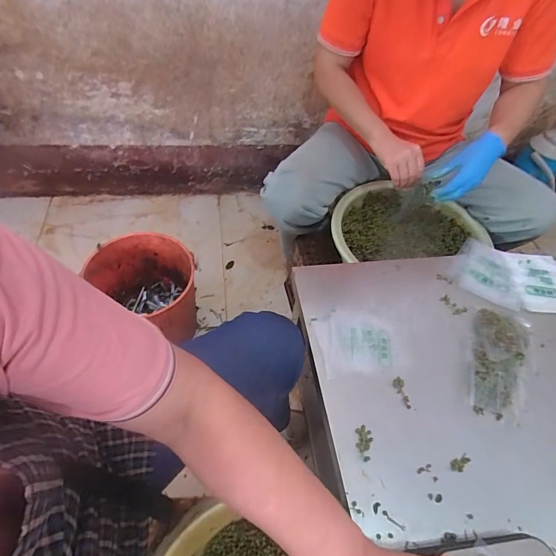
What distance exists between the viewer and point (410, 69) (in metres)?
0.858

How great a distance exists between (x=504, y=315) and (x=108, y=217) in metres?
1.284

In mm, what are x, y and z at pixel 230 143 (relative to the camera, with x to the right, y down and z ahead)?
(-177, -500, 1362)

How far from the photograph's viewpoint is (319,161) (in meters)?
0.882

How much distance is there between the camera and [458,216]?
3.295 ft

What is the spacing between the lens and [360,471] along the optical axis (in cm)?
48.5

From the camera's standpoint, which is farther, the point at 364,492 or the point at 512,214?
the point at 512,214

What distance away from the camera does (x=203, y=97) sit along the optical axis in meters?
1.169

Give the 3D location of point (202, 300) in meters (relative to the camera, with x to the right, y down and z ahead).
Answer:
(-0.245, 0.071, 1.181)

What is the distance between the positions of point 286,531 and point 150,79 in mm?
1222

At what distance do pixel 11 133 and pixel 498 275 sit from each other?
147.4 cm

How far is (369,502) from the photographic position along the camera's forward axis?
46.4cm

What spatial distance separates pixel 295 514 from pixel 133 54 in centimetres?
122.9

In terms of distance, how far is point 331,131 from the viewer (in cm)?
100.5

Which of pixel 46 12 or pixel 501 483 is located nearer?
pixel 501 483

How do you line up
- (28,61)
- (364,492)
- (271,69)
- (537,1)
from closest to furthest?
(364,492)
(537,1)
(28,61)
(271,69)

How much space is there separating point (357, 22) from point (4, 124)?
1119mm

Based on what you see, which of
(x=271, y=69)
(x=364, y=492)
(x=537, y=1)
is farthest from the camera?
(x=271, y=69)

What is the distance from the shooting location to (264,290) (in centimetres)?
122.0

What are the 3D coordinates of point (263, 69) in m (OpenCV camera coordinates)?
(-0.045, -0.659, 1.155)

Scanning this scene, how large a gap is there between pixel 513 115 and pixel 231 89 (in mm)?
801

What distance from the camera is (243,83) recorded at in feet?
3.794

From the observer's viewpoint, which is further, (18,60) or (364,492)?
(18,60)
